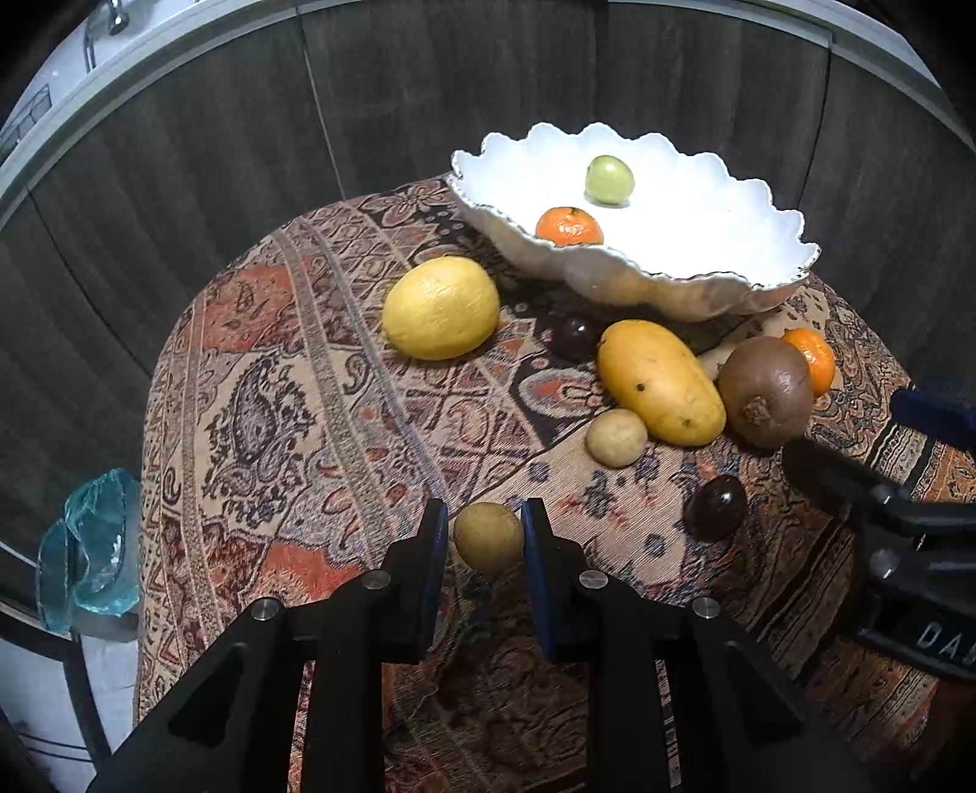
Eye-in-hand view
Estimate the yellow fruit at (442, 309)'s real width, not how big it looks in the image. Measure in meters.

0.061 m

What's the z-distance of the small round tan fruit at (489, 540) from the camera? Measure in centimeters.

10.4 cm

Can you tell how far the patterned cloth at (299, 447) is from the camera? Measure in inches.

7.1 in

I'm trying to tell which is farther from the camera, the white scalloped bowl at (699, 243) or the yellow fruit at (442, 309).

the white scalloped bowl

